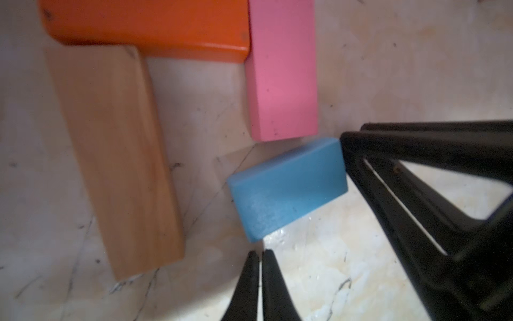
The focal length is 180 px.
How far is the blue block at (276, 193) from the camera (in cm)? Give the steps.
Real span ≈ 5.6 cm
Endpoints: (237, 210), (344, 166)
Apparent span = √((344 - 237)² + (210 - 166)²) = 116 px
Distance = focal length · real span / apparent span = 180 · 5.6 / 116 = 8.7 cm
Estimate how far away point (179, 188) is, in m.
0.080
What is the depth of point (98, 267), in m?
0.075
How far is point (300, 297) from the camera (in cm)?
11.3
